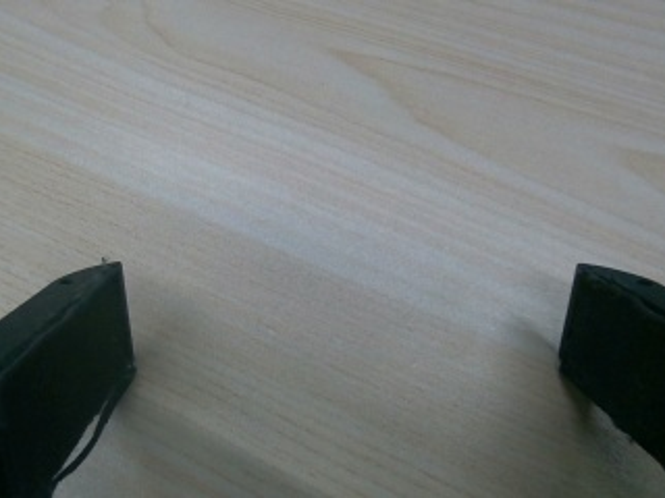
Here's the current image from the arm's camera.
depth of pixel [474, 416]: 9.3 cm
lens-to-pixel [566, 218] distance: 11.6 cm
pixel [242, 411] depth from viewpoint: 9.1 cm
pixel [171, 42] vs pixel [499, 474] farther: Pixel [171, 42]
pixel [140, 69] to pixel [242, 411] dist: 10.6 cm
